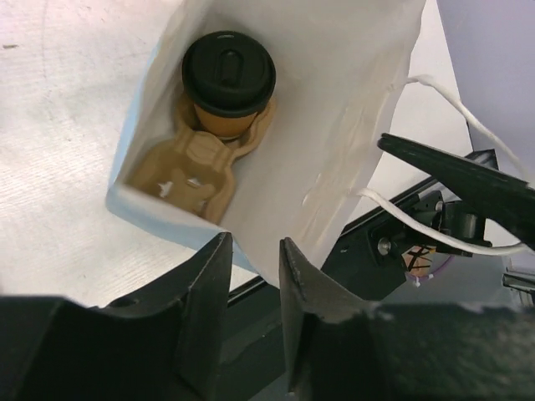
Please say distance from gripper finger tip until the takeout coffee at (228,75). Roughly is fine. Estimated at 0.21 metres.
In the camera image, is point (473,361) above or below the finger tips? In the camera image, point (473,361) is below the finger tips.
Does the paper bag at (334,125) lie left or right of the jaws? Right, as far as I can tell.
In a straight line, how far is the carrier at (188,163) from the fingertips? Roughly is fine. My estimate: 0.24 metres.
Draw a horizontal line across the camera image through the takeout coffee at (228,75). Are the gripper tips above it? No.
